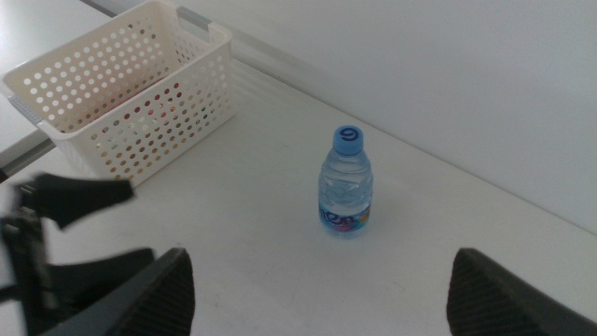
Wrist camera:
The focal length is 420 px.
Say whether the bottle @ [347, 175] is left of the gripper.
No
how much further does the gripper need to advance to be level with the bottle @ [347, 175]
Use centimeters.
32.3
